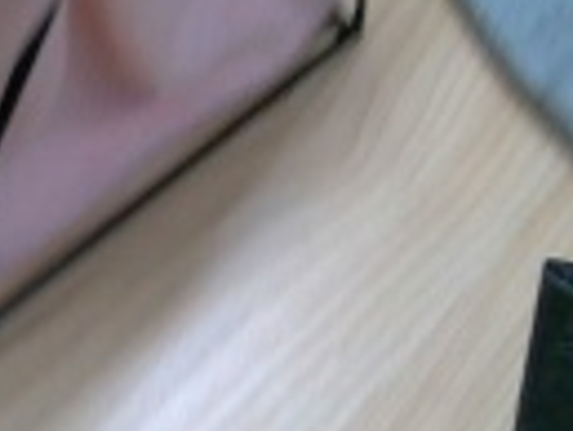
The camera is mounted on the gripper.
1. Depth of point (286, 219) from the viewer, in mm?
271
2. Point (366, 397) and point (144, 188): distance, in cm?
8
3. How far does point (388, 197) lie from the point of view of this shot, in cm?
28
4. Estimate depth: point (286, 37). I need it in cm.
30
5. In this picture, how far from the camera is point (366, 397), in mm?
244
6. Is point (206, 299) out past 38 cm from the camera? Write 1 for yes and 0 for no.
0
